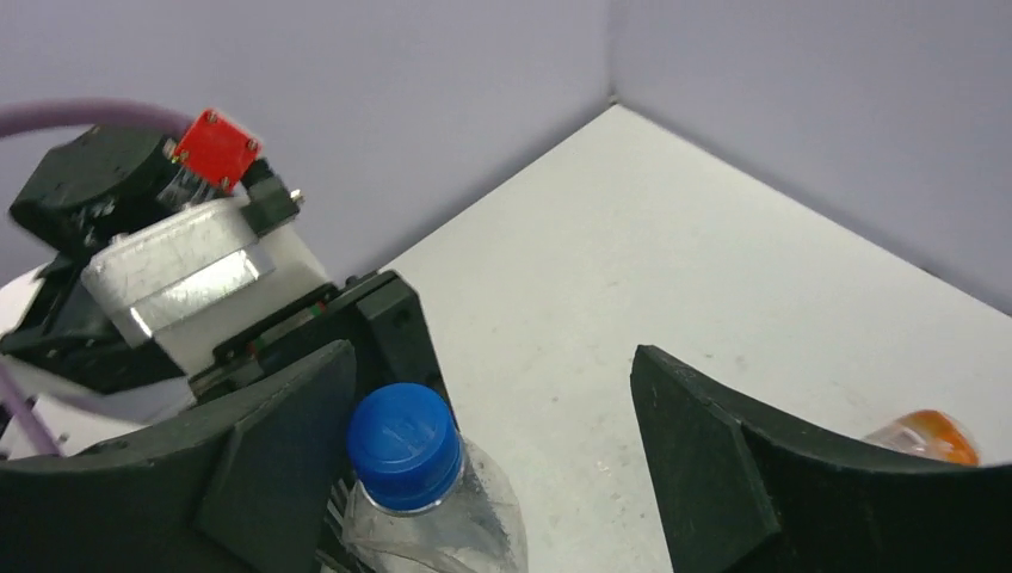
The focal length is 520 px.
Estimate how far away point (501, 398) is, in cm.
67.2
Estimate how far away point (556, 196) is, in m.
0.857
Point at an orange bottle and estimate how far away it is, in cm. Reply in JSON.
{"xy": [925, 435], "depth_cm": 49.1}
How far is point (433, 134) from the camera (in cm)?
77.5
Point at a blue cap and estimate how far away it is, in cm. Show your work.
Pixel: (406, 456)
Edges: (381, 388), (428, 505)
Span in pixels = √((428 - 381)² + (505 - 388)²) = 126 px
Physical span ≈ 3.5 cm
Distance from the camera = focal length × physical span / span in pixels = 520 × 3.5 / 126 = 14.4 cm
